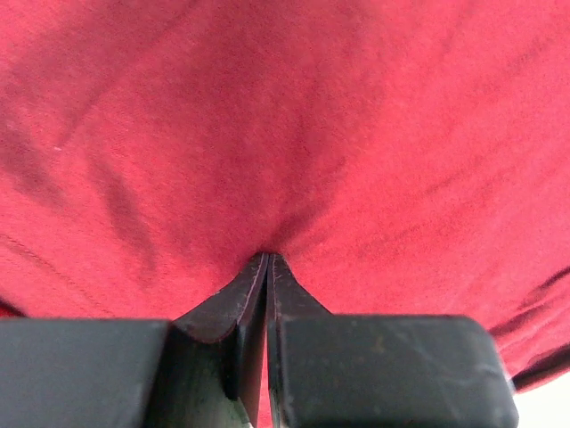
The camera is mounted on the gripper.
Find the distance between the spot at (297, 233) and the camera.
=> 4.9 inches
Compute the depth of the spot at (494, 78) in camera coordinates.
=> 4.3 inches
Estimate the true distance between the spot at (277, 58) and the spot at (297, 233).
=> 2.3 inches
